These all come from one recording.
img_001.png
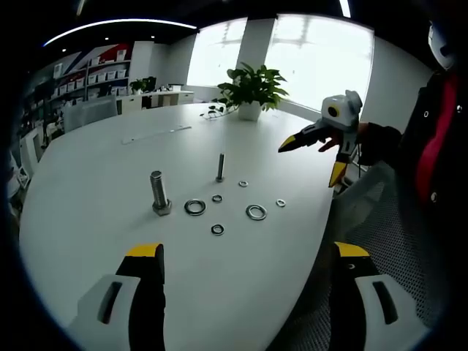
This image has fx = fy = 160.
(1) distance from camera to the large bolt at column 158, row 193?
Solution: approximately 19.8 centimetres
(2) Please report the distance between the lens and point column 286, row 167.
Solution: approximately 43.3 centimetres
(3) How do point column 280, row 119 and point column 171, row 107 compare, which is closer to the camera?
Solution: point column 171, row 107
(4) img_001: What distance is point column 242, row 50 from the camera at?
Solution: approximately 230.0 centimetres
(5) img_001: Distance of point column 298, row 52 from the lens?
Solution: approximately 183.7 centimetres
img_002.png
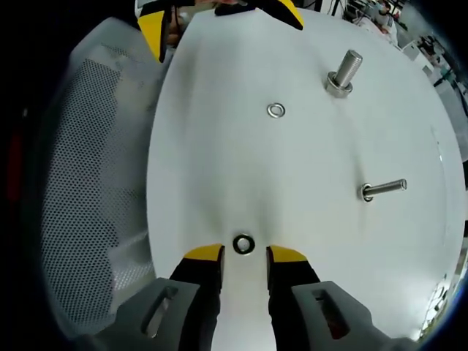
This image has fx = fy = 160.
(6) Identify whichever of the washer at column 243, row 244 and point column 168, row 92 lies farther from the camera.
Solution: point column 168, row 92
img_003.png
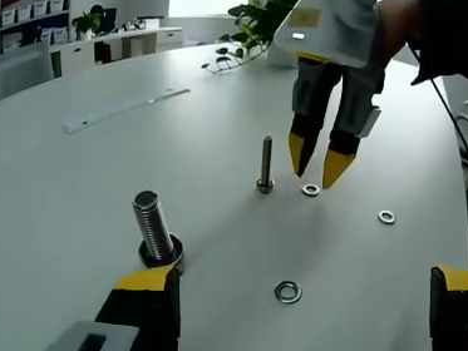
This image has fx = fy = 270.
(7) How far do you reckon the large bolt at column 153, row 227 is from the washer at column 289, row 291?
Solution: approximately 10.5 centimetres
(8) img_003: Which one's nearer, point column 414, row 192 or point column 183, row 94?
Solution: point column 414, row 192
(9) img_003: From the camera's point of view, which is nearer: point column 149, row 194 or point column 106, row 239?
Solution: point column 149, row 194
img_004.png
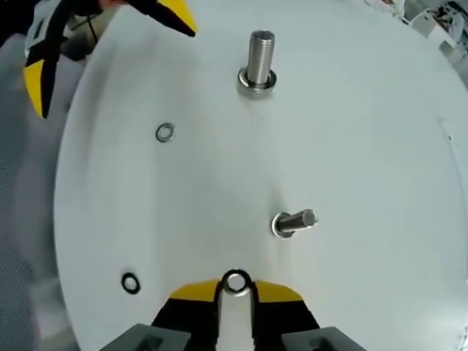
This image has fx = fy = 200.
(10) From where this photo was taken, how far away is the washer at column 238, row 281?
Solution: approximately 12.1 centimetres
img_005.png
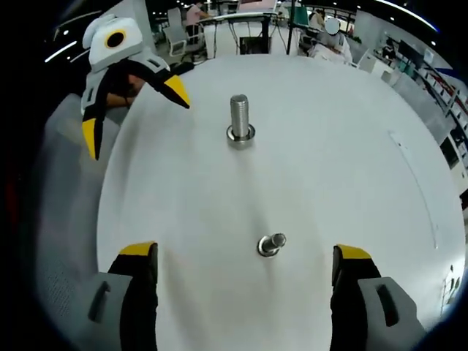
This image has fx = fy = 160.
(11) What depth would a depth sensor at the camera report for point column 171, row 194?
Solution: approximately 16.7 centimetres
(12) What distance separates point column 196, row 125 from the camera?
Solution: approximately 22.3 centimetres
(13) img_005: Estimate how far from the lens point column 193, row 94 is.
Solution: approximately 27.5 centimetres
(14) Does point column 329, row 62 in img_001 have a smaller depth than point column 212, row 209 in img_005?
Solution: no
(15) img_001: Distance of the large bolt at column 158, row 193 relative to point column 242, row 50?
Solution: approximately 331.0 centimetres
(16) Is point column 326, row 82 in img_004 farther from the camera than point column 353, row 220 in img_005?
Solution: yes
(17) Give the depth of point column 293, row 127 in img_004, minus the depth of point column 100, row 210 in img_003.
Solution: -7.9 centimetres
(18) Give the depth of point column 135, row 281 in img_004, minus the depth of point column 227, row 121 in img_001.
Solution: -64.1 centimetres
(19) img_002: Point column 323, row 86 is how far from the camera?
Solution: approximately 14.8 centimetres
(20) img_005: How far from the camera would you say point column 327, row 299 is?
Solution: approximately 10.1 centimetres
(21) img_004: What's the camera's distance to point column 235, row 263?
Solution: approximately 13.7 centimetres
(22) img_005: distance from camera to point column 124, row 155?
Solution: approximately 20.5 centimetres
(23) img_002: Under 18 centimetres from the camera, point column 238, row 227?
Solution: yes
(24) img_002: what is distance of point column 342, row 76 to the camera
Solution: approximately 11.6 centimetres
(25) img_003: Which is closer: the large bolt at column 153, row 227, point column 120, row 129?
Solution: the large bolt at column 153, row 227
